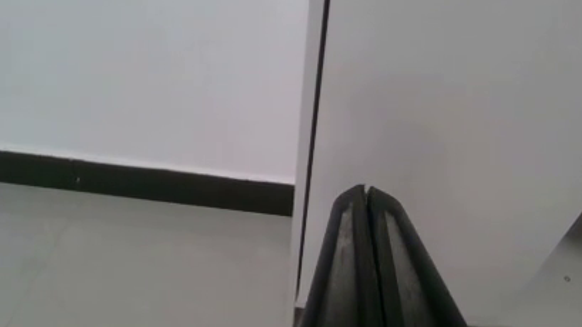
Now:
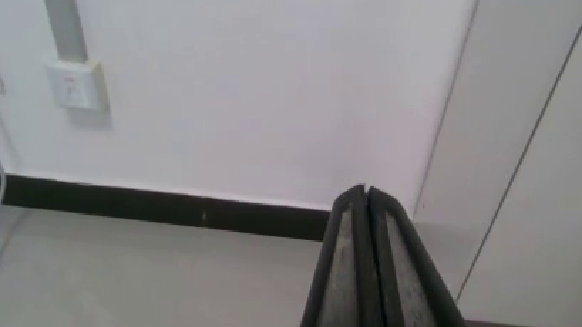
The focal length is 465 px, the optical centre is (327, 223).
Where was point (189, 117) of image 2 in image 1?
[24, 68]
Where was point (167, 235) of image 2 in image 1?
[31, 201]
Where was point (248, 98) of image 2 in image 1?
[82, 45]
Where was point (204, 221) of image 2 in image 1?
[72, 186]
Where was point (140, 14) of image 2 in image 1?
out of view
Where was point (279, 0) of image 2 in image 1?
out of view
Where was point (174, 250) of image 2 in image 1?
[35, 219]
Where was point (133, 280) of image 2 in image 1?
out of view
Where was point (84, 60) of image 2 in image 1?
out of view
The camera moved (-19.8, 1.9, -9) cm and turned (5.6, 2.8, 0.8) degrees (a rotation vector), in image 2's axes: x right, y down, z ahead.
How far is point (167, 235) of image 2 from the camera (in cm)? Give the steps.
Match in image 1: (31, 201)
Lens distortion: small
With the camera's turn undone = (31, 201) rotated by (-5.6, -2.8, -0.8) degrees = (-2, 251)
Disparity in x = -2 - 167 = -169 px
Pixels from centre = -2 - 327 = -329 px
Depth = (focal length · move right - pixels from centre · move ahead) / disparity = (465 · (-19.8) - (-329) · (-9)) / (-169) = (-9207 - 2961) / (-169) = -12168 / (-169) = 72.0 cm
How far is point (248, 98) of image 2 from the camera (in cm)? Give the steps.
Match in image 1: (82, 45)
Lens distortion: small
With the camera's turn undone = (82, 45) rotated by (-5.6, -2.8, -0.8) degrees = (58, 95)
Disparity in x = 58 - 248 = -190 px
Pixels from centre = 58 - 327 = -269 px
Depth = (focal length · move right - pixels from centre · move ahead) / disparity = (465 · (-19.8) - (-269) · (-9)) / (-190) = (-9207 - 2421) / (-190) = -11628 / (-190) = 61.2 cm
